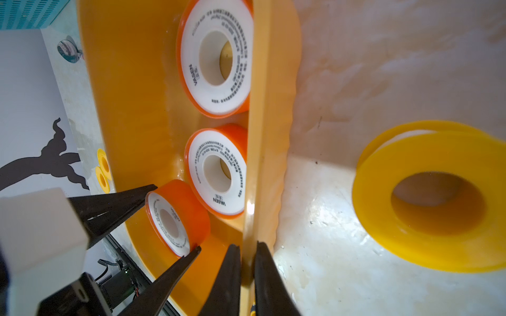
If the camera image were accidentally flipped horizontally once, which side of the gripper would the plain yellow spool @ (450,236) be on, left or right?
left
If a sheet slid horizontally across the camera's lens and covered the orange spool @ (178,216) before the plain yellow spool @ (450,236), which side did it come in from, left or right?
left
